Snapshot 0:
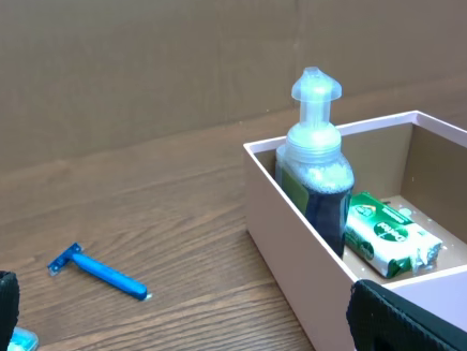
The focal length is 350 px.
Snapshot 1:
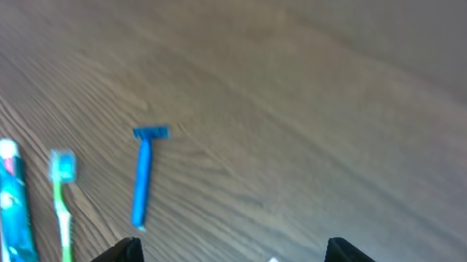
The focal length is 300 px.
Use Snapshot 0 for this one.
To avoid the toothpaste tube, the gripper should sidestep left.
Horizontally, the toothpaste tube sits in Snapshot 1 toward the left.
